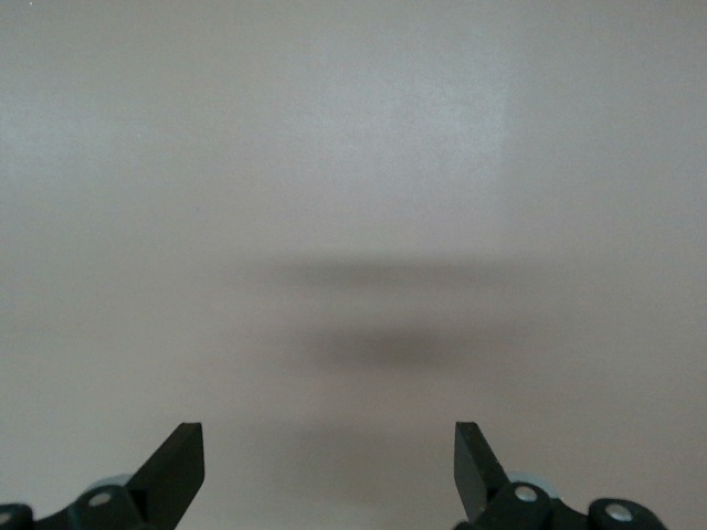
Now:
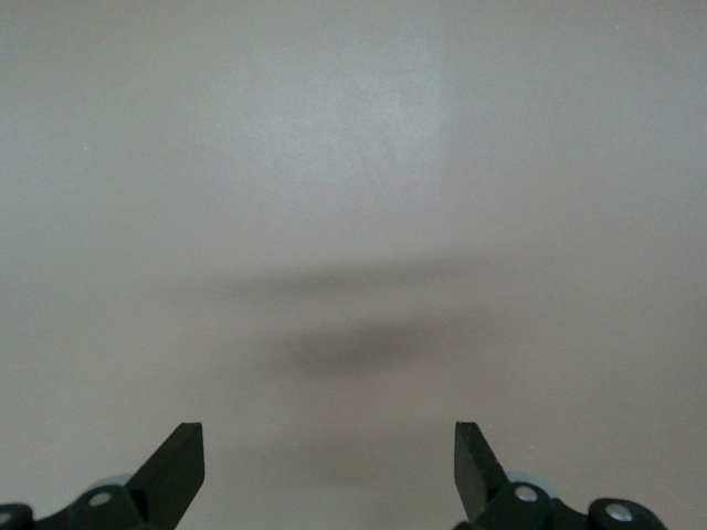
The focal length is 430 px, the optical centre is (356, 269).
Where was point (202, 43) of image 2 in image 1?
[262, 38]
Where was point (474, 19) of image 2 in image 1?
[553, 29]
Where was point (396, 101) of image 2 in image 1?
[456, 112]
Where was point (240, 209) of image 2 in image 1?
[282, 210]
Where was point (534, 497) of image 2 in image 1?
on the gripper
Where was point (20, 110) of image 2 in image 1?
[83, 94]
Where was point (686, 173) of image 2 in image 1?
out of view
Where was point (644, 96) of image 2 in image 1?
out of view
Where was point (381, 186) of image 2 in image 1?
[431, 201]
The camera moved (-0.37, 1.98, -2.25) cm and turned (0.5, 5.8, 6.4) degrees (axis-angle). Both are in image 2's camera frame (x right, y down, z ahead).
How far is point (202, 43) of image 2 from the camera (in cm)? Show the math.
In image 1: (262, 38)
Lens distortion: small
With the camera's turn undone = (262, 38) rotated by (-0.5, -5.8, -6.4) degrees = (190, 50)
Parallax in x = 190 − 202 = -12 px
Pixels from centre = 190 − 356 = -166 px
Depth = (focal length × move right − pixels from centre × move ahead) ÷ parallax = (430 × (-0.37) − (-166) × (-2.25)) ÷ (-12) = (-159.1 − 373.5) ÷ (-12) = -532.6 ÷ (-12) = 44.4 cm
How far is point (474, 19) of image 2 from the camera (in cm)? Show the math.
In image 1: (553, 29)
Lens distortion: small
With the camera's turn undone = (553, 29) rotated by (-0.5, -5.8, -6.4) degrees = (476, 25)
Parallax in y = 25 − 19 = 6 px, too small to triangulate
Estimated depth ≈ 43.4 cm
